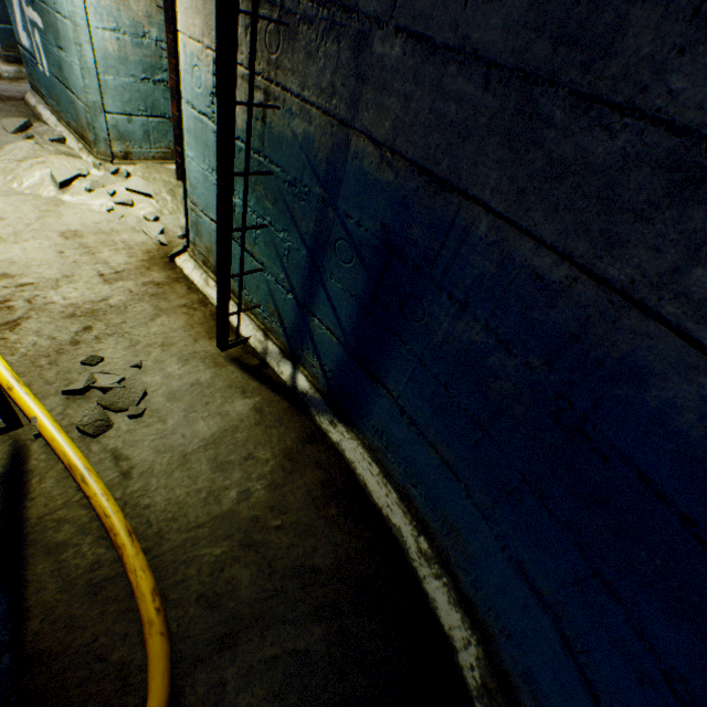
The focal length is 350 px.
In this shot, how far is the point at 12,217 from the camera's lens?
2977 mm

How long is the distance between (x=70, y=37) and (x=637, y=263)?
4.74 metres

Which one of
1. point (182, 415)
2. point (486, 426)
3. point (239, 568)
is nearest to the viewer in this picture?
point (486, 426)

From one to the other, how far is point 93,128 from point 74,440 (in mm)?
3433

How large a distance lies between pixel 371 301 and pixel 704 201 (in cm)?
116

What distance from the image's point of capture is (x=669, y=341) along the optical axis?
0.85 meters

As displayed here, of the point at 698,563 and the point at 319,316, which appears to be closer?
the point at 698,563

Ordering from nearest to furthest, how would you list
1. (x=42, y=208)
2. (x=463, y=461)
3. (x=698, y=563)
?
(x=698, y=563)
(x=463, y=461)
(x=42, y=208)

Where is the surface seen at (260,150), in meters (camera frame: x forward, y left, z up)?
(1.92, 0.51, 1.10)

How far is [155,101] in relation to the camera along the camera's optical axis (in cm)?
370

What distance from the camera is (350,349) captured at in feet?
6.39

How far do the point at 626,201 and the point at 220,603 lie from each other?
6.64 feet

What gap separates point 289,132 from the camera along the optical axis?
171 centimetres

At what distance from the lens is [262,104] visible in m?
1.66

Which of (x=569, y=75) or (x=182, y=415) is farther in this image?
(x=182, y=415)

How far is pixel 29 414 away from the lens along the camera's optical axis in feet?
5.97

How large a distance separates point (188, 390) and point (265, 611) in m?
1.30

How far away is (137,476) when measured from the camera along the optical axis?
1798mm

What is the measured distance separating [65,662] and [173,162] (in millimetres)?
4574

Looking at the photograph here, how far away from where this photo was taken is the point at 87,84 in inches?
131

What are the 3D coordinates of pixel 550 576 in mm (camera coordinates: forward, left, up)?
(1228, -685, -773)

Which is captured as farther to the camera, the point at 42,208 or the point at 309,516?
the point at 42,208

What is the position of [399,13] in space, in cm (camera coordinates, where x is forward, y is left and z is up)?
(118, -15, 113)
